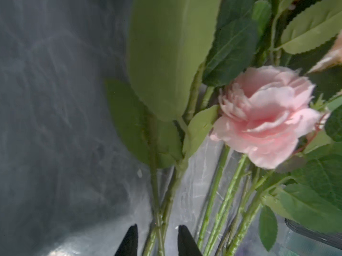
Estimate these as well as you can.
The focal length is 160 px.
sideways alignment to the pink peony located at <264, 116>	right 0.069 m
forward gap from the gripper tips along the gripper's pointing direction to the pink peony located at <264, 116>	0.036 m
